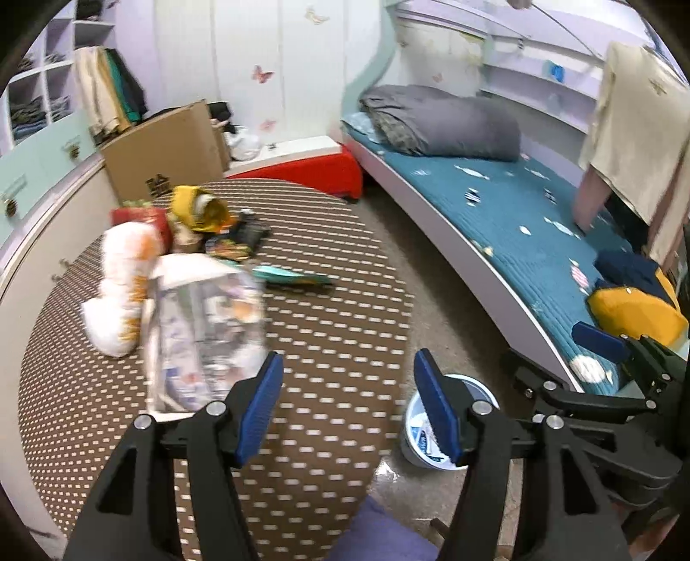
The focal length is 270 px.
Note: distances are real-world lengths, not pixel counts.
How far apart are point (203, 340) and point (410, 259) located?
120.8 centimetres

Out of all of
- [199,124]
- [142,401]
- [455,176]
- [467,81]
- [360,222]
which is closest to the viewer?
[142,401]

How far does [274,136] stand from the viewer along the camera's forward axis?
1471 mm

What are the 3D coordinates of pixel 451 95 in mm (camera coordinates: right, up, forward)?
(710, 1317, 1351)

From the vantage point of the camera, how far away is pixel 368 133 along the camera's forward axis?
1.36 m

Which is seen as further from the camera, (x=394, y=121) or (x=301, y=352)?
(x=394, y=121)

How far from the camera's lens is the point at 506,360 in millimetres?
129

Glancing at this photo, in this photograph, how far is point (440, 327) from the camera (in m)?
1.02

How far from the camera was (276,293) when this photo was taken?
0.739 feet

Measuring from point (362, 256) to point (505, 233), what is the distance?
0.72 meters

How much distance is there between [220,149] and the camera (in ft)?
3.78

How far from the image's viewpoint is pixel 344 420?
0.15m

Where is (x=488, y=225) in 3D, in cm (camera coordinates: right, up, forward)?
(46.4, 21.0, 77.1)

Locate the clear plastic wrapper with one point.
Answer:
[207, 328]

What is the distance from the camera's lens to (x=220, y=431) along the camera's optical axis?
0.07 metres

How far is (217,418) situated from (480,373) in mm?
1007

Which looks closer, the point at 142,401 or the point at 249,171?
the point at 142,401

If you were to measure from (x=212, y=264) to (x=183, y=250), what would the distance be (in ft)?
0.26
